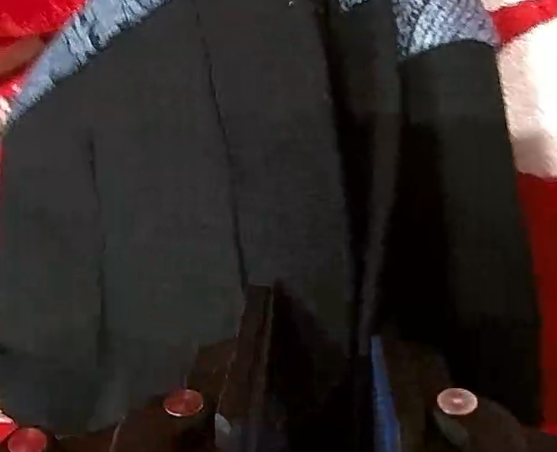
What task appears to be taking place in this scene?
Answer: Handling or folding a garment.
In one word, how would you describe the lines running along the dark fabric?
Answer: Creases
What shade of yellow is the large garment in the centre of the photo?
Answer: It is black, not yellow.
Camera distance of the folded pants near (264, 148)?
Answer: 0.135m
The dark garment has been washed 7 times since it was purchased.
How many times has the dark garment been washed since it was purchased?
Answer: The dark garment has been washed 7 times.
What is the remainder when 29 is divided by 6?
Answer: The remainder is 5.
Need depth of pixel (28, 112) from the camera.
Answer: 0.245m
